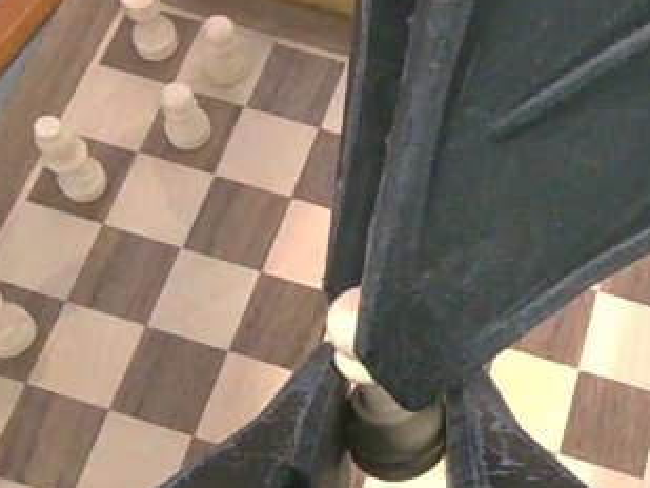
(1) Given the spot at (453, 167) and the spot at (5, 13), return the one farther from the camera.
Solution: The spot at (5, 13).
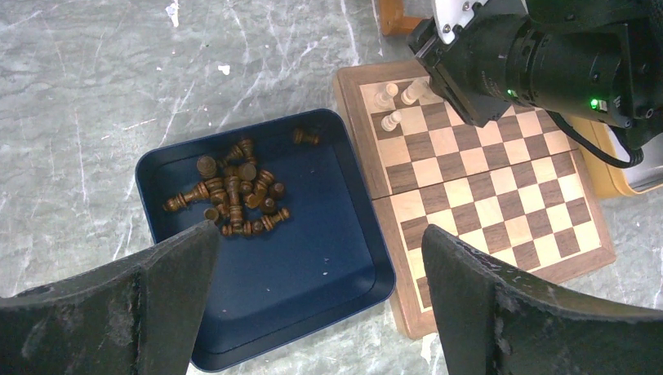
(2) Given the spot at (620, 259) and the spot at (538, 322), return the one farther from the camera.
Solution: The spot at (620, 259).
